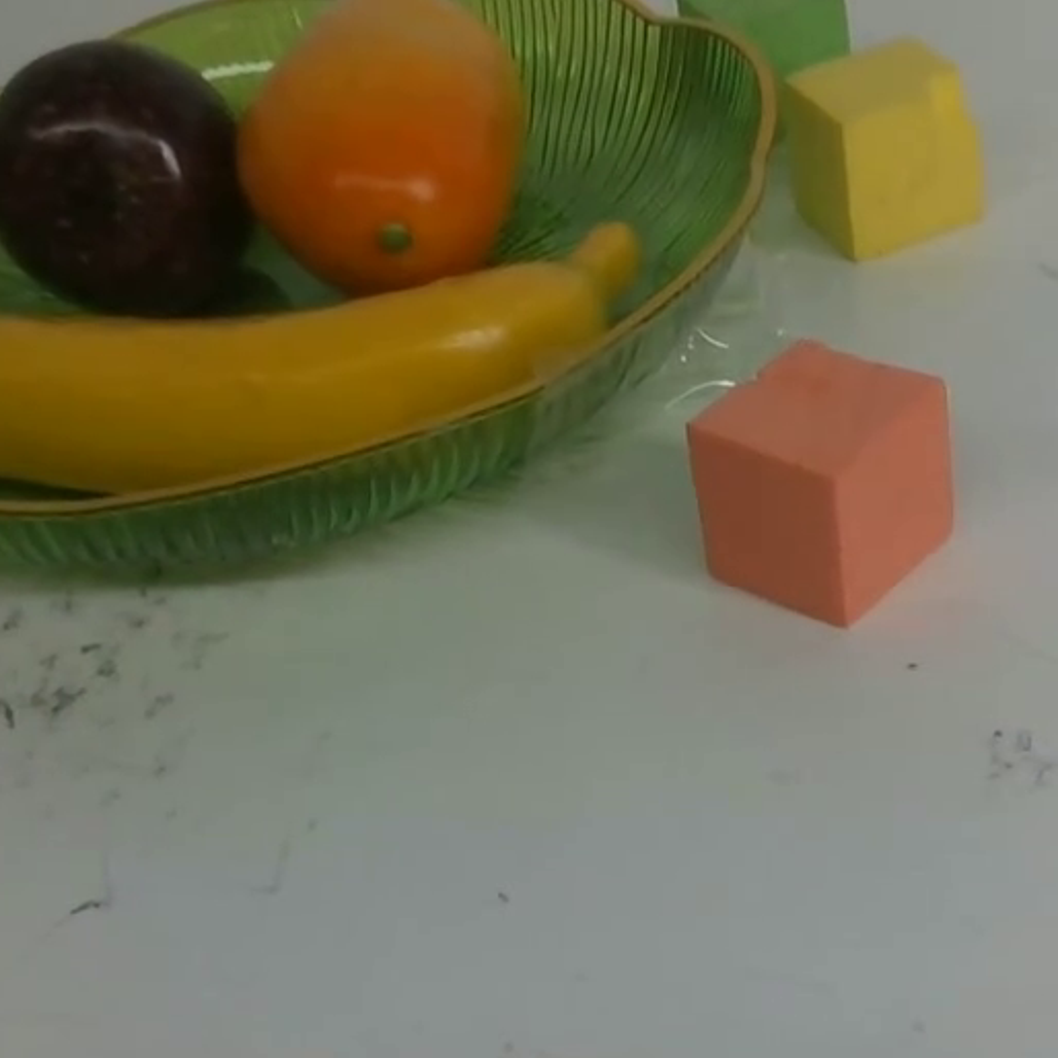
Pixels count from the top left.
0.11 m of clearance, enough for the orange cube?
yes

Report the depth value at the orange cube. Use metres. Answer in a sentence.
I'd say 0.328 m.

